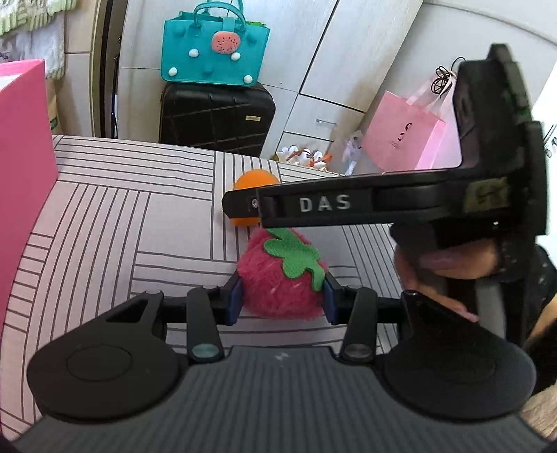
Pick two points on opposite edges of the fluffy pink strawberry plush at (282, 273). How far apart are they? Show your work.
Actual size ≈ 4.7 cm
Opposite edges: (238, 272), (324, 274)
Apparent size = sqrt((324 - 238)^2 + (274 - 272)^2) = 86 px
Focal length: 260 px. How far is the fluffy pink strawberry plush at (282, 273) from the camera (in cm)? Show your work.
Distance from the camera = focal length * actual size / apparent size = 260 * 4.7 / 86 = 14.2 cm
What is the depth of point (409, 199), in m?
0.089
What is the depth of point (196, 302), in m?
0.090
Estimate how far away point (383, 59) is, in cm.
87.2
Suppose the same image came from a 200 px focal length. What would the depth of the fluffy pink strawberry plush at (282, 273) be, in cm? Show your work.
Distance from the camera = focal length * actual size / apparent size = 200 * 4.7 / 86 = 10.9 cm
